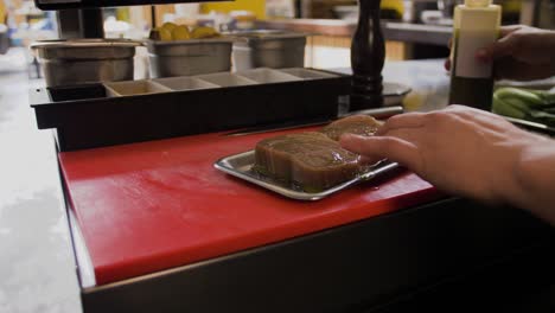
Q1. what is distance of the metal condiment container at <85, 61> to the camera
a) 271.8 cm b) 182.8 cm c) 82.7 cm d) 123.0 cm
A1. d) 123.0 cm

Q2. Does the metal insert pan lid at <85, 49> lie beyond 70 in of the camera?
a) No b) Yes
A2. a) No

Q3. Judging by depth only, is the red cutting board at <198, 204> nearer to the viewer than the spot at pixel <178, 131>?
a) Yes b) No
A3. a) Yes

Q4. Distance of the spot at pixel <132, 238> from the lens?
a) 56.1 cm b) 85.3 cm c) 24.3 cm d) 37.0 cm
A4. b) 85.3 cm

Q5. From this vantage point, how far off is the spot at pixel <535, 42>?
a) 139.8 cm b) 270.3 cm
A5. a) 139.8 cm

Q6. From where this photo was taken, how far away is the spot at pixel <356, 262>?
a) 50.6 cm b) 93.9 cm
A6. b) 93.9 cm

